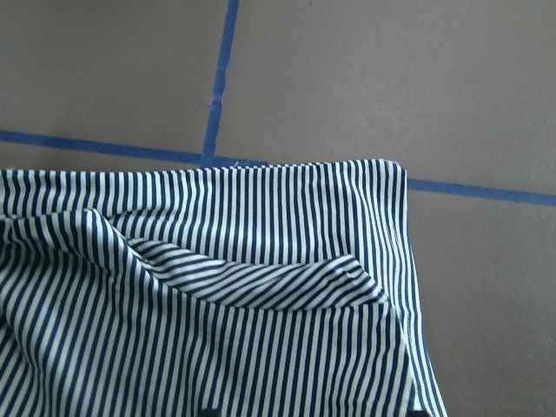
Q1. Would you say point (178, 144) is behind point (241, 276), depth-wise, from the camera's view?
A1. yes

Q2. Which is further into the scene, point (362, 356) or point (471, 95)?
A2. point (471, 95)

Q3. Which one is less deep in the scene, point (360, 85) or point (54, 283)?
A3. point (54, 283)

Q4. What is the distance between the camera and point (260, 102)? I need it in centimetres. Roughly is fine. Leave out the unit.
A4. 35

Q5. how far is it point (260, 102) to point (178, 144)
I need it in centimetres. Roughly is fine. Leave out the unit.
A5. 8

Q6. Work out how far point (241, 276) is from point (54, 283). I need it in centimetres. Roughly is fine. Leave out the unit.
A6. 12

